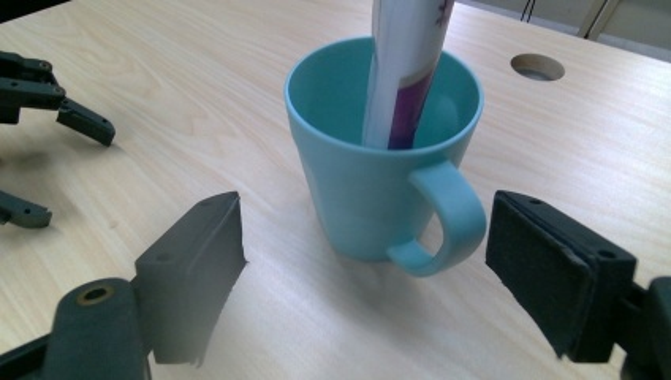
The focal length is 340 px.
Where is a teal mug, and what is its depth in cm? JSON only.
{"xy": [380, 189], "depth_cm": 14.0}
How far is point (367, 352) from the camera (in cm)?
17.5
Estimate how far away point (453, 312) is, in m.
0.186
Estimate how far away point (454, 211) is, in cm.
12.1
